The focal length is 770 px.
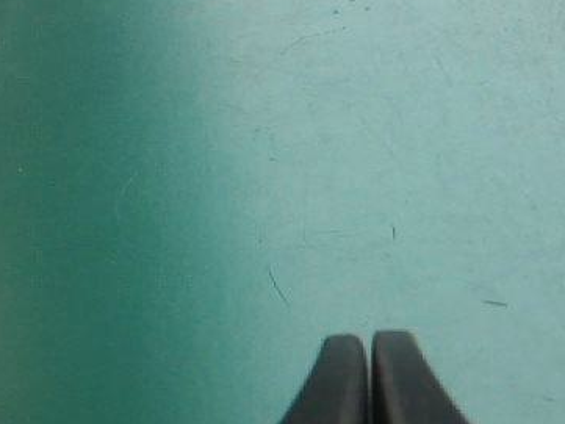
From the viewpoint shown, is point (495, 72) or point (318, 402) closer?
point (318, 402)

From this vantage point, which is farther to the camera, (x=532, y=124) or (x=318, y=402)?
(x=532, y=124)

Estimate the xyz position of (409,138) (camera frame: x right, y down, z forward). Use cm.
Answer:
(5.8, -3.4, 35.0)

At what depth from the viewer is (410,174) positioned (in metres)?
0.338

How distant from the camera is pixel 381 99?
0.365m

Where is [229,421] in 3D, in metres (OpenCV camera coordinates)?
(-0.018, 0.073, 0.277)

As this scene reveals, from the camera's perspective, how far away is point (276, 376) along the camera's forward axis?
0.286m

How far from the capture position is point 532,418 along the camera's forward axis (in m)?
0.272

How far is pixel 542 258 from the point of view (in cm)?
31.1

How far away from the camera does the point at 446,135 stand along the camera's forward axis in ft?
1.150

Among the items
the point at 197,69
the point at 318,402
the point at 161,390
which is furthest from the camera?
the point at 197,69

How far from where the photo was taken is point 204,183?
0.338 metres

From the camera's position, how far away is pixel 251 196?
0.333 m

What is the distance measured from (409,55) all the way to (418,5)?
40 millimetres

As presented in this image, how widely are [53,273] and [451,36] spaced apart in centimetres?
22.2

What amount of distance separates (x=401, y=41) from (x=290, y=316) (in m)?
0.166

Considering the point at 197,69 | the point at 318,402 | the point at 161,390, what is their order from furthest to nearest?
the point at 197,69
the point at 161,390
the point at 318,402

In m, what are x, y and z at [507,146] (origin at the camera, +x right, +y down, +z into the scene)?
(0.103, -0.030, 0.346)

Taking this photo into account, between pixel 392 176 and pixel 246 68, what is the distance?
9.5 cm

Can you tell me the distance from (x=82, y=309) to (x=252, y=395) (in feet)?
0.244

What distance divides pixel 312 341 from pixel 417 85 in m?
0.145

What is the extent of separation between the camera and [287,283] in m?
0.308

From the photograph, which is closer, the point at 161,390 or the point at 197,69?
the point at 161,390
